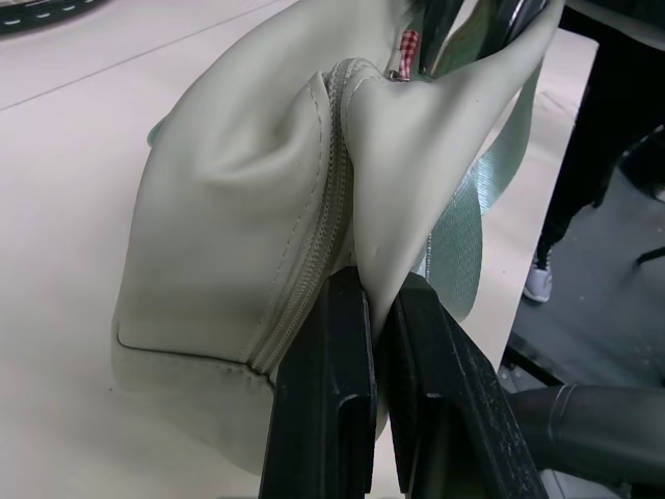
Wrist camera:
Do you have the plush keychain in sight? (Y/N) N.
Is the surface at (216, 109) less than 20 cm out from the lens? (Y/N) Y.
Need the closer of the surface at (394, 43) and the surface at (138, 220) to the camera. The surface at (138, 220).
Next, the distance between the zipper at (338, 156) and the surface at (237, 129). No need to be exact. About 3 cm.
